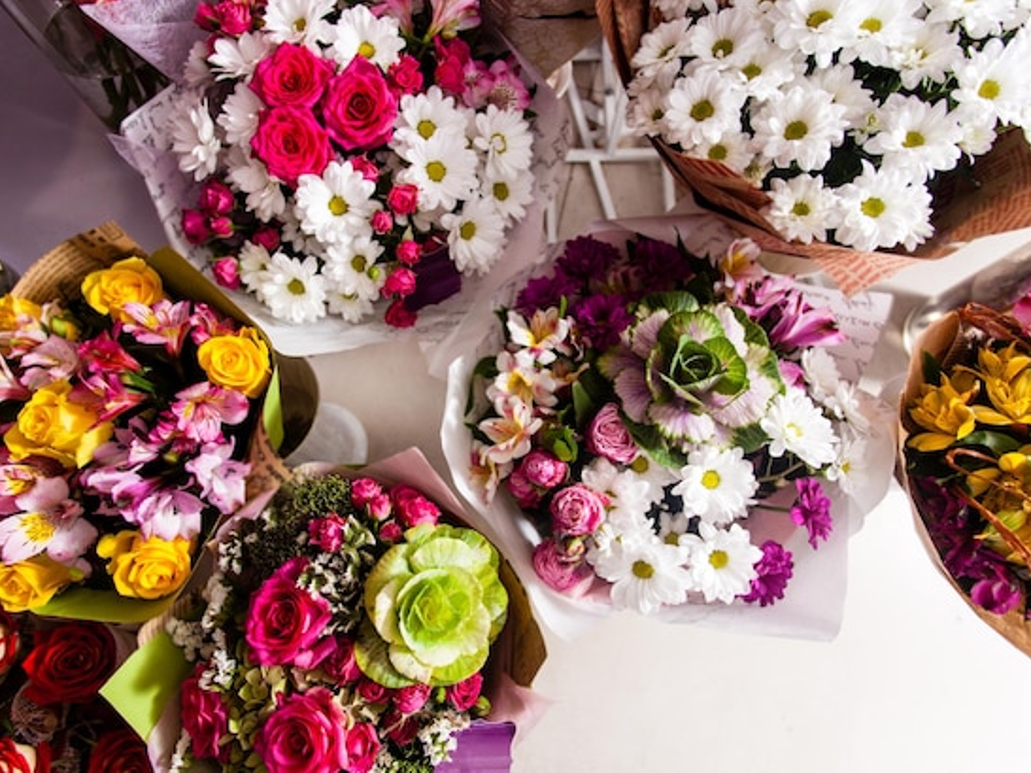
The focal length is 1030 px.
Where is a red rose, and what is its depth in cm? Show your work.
Location: (68, 664)
Endpoints: (25, 692), (112, 637)
Apparent size = √((112 − 25)² + (692 − 637)²) = 103 px
True size ≈ 7.0 cm
Depth = focal length × true size / apparent size = 1030 × 7.0 / 103 = 70.0 cm
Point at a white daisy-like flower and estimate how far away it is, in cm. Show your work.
Location: (799, 127)
Endpoints: (752, 140), (845, 116)
Apparent size = √((845 − 752)² + (140 − 116)²) = 96 px
True size ≈ 5.8 cm
Depth = focal length × true size / apparent size = 1030 × 5.8 / 96 = 62.2 cm
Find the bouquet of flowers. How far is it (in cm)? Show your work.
Location: (665, 428)
Endpoints: (454, 378), (888, 473)
Apparent size = √((888 − 454)² + (473 − 378)²) = 444 px
True size ≈ 28.5 cm
Depth = focal length × true size / apparent size = 1030 × 28.5 / 444 = 66.1 cm
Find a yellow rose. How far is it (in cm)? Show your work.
Location: (57, 428)
Endpoints: (12, 426), (110, 433)
Apparent size = √((110 − 12)² + (433 − 426)²) = 98 px
True size ≈ 6.1 cm
Depth = focal length × true size / apparent size = 1030 × 6.1 / 98 = 64.1 cm
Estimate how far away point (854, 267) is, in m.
0.645
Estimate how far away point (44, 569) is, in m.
0.665
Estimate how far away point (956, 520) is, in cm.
69.2
